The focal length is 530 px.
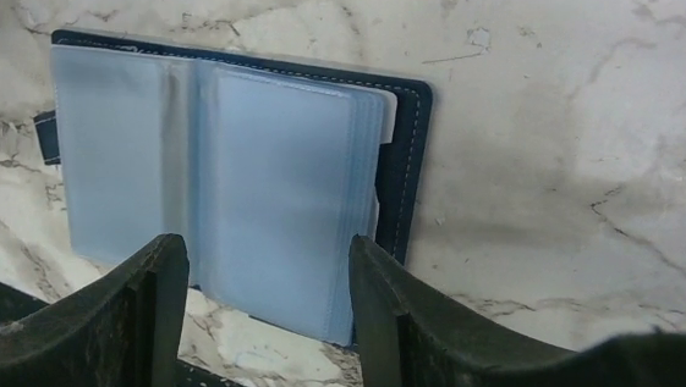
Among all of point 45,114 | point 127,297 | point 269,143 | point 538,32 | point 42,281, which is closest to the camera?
point 127,297

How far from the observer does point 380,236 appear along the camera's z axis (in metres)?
0.183

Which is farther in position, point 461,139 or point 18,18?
point 18,18

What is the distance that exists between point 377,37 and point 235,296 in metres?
0.113

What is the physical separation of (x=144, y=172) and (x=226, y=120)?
1.76 inches

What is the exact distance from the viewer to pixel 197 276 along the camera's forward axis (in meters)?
0.217

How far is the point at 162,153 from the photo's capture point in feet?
0.638

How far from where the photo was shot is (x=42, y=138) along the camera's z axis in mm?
214

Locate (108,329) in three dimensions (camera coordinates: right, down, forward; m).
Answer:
(-0.038, 0.022, 0.082)

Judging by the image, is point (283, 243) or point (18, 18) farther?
point (18, 18)

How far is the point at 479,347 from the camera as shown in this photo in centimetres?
7.4

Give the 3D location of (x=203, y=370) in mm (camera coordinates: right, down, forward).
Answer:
(-67, 84, 248)

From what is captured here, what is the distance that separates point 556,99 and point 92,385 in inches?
5.45

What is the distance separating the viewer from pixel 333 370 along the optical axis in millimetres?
220

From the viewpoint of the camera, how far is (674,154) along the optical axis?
152 mm

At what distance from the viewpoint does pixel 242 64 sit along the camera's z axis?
0.182m

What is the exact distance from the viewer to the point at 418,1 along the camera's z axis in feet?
0.523

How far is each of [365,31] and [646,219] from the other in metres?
0.098

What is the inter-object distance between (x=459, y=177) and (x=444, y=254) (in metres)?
0.028

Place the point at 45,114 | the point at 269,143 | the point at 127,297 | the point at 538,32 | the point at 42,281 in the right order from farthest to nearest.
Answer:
the point at 42,281, the point at 45,114, the point at 269,143, the point at 538,32, the point at 127,297

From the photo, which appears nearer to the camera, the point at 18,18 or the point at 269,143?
the point at 269,143

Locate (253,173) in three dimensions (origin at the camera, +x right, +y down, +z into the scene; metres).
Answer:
(-0.032, -0.007, 0.186)

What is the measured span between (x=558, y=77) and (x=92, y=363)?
0.138 metres
